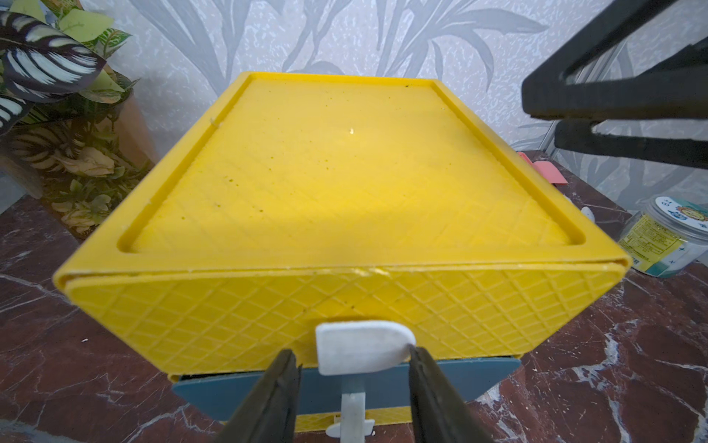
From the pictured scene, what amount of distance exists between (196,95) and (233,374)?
0.518 metres

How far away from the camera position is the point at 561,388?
26.3 centimetres

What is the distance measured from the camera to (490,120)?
0.629 m

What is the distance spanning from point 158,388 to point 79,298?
240 millimetres

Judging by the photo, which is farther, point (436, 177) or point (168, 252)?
point (436, 177)

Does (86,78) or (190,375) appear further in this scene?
(86,78)

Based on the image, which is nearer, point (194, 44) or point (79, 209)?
point (79, 209)

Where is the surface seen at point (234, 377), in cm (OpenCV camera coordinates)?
(-5.5, 6.9, 11.6)

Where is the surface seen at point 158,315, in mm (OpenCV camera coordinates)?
(-64, 29, 82)

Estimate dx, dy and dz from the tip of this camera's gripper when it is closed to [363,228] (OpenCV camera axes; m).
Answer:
(0.004, -0.048, 0.000)

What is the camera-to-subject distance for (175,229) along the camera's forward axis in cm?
9.0

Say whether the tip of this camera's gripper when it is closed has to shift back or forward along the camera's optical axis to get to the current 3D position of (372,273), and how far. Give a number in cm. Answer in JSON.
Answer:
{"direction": "back", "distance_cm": 1.7}

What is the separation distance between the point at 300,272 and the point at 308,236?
0.018 meters

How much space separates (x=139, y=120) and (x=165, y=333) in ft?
1.352

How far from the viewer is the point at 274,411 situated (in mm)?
69

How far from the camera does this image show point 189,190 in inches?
4.14

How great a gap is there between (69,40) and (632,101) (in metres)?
0.372

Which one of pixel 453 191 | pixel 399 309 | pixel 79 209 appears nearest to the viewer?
pixel 399 309

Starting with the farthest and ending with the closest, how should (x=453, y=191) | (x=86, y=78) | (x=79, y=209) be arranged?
(x=79, y=209) → (x=86, y=78) → (x=453, y=191)

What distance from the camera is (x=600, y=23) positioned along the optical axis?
9.1 centimetres

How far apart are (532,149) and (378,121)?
2.449ft

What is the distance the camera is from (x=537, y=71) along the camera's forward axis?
108 millimetres

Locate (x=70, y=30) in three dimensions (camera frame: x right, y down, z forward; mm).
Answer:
(-279, -176, 245)

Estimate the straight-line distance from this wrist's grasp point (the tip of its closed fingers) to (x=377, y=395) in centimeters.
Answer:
7.8

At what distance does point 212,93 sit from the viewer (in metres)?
0.475

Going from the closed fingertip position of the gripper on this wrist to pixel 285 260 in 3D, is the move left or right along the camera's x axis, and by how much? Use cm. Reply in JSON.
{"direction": "left", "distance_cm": 2.1}

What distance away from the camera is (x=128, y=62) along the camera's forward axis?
1.382 feet
